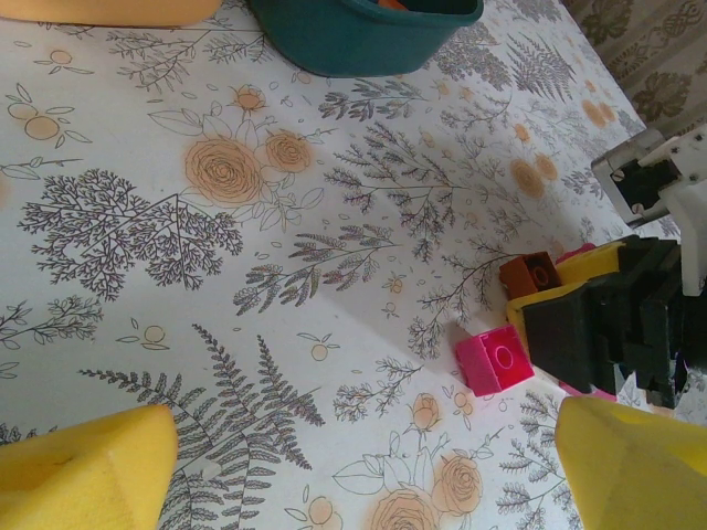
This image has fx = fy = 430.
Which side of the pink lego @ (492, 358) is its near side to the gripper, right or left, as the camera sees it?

Left

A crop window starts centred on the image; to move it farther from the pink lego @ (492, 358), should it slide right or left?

Left

